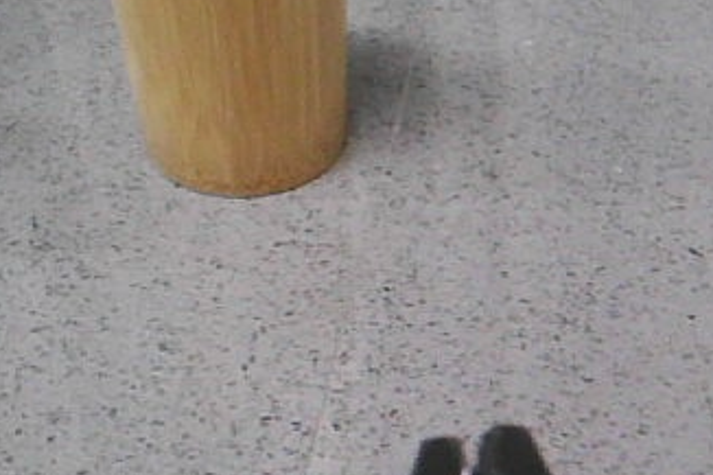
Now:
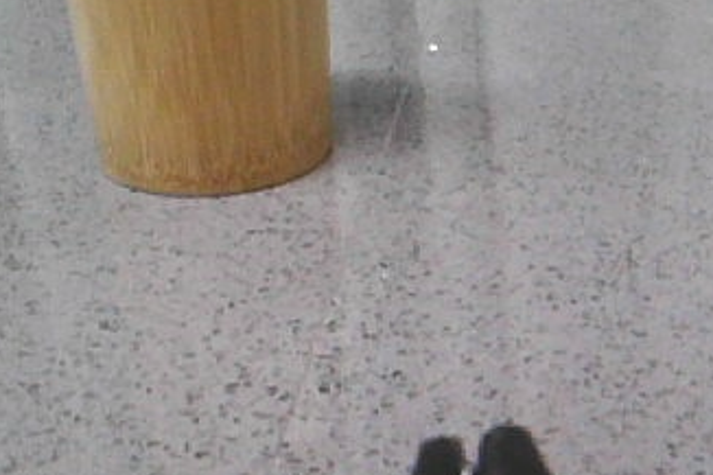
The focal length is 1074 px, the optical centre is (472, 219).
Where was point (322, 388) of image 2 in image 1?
[335, 425]
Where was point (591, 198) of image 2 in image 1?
[566, 215]
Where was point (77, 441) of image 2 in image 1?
[151, 469]
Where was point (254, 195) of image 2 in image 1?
[279, 198]
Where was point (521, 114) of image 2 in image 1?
[516, 100]
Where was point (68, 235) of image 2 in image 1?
[126, 239]
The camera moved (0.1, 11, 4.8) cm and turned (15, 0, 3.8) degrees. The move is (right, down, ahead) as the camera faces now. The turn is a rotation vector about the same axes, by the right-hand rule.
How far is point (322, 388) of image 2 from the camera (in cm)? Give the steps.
Match in image 1: (335, 425)
Lens distortion: small
With the camera's turn undone = (335, 425) rotated by (-15, 0, -3.8) degrees = (348, 749)
Shift in y = 749 - 388 = 361 px
Pixels from centre = 749 - 219 = 530 px
Depth = (focal length * move down - pixels from centre * move ahead) / shift = (1074 * 11 - 530 * 4.8) / 361 = (11814 - 2544) / 361 = 9270 / 361 = 25.7 cm
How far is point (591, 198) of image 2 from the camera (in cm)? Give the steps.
Match in image 1: (566, 215)
Lens distortion: small
With the camera's turn undone = (566, 215) rotated by (-15, 0, -3.8) degrees = (578, 496)
Shift in y = 496 - 198 = 298 px
Pixels from centre = 496 - 219 = 277 px
Depth = (focal length * move down - pixels from centre * move ahead) / shift = (1074 * 11 - 277 * 4.8) / 298 = (11814 - 1329.6) / 298 = 10484.4 / 298 = 35.2 cm
